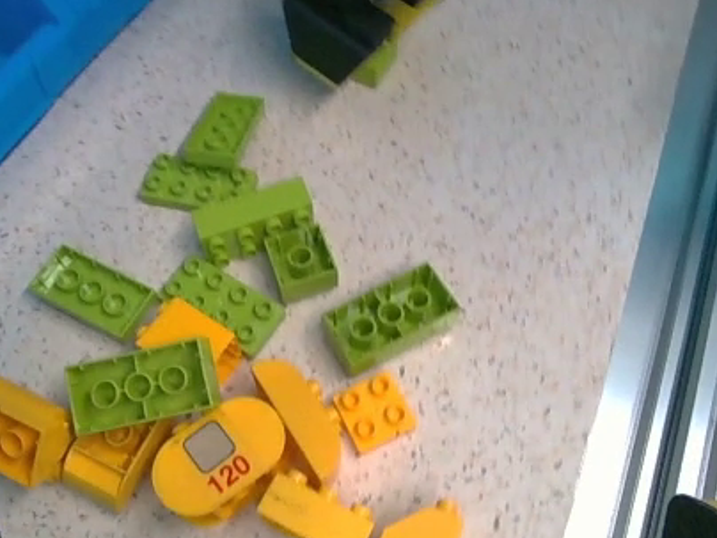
**Question:** Dragging the orange lego at (9, 430) to the left in the image: toward the centre or away from the centre?
**Answer:** away from the centre

**Question:** After giving the photo a quarter turn to the right, is the gripper above or below the long green brick at (412, 308)?
**Answer:** above

**Question:** If a robot used the long green brick at (412, 308)'s position as its estimate of where the orange lego at (9, 430) is, which way would that estimate be off in the image, right or left?
**Answer:** right

